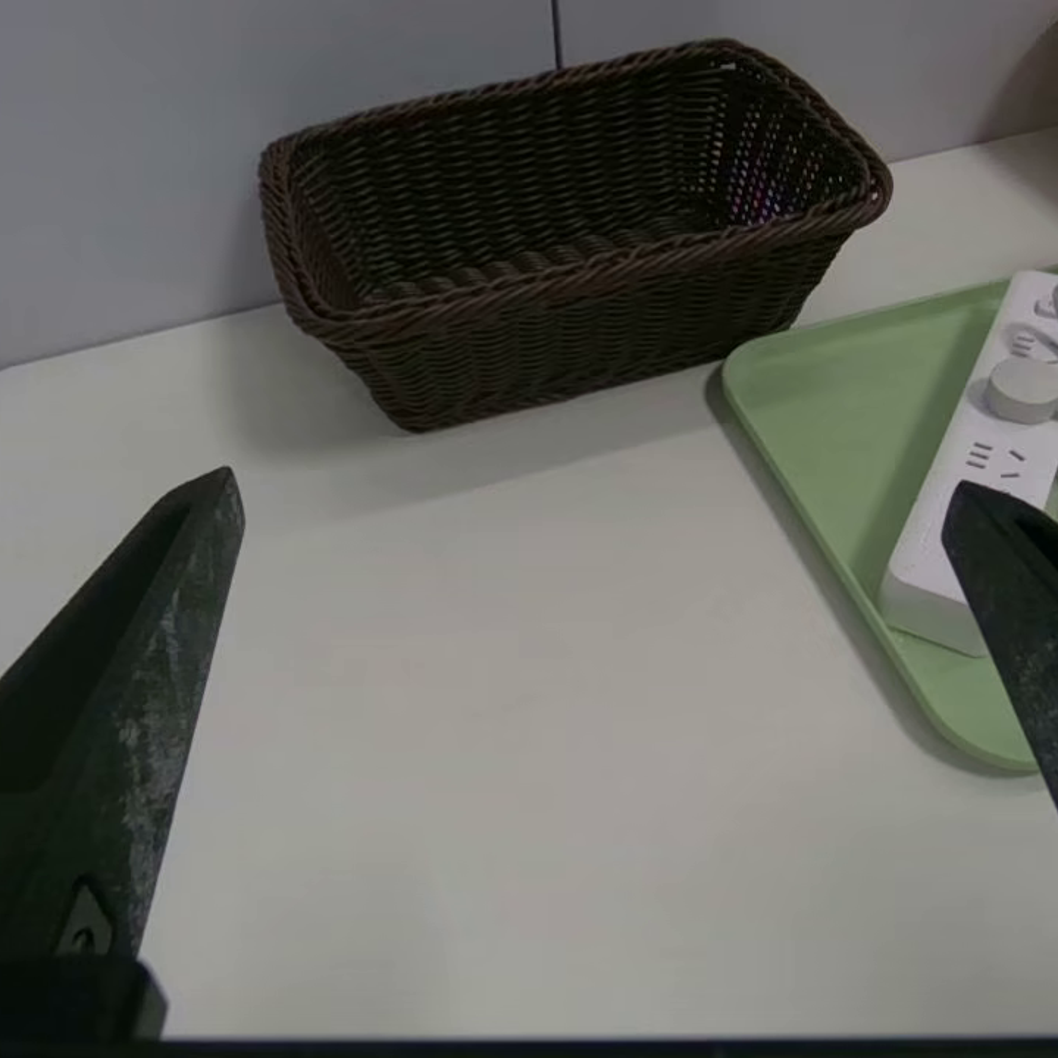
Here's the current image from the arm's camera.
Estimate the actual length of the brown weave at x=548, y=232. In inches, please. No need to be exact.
12 in.
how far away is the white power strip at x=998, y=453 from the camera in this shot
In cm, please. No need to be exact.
41 cm.
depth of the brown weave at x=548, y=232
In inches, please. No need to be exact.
23 in.
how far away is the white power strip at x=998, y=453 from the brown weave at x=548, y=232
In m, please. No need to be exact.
0.31 m.
